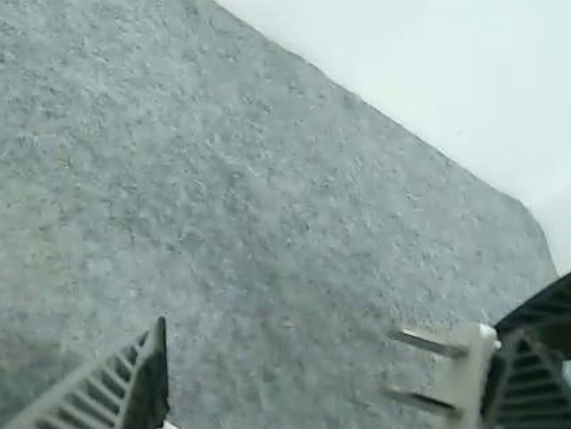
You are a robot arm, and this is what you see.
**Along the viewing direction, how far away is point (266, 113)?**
16.5 in, roughly.

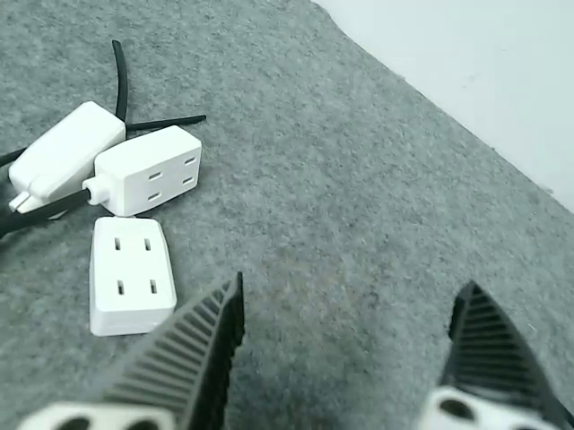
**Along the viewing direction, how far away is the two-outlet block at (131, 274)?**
6.1 in, roughly.

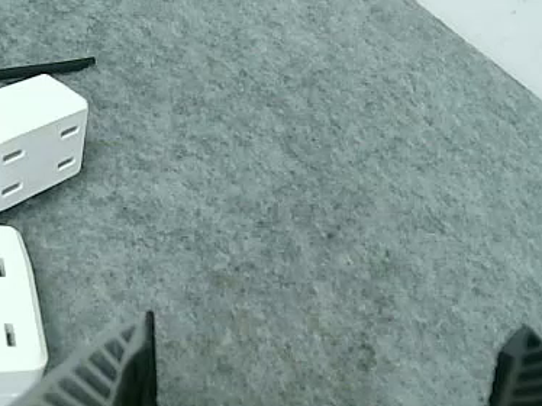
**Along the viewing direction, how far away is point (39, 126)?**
7.1 in, roughly.

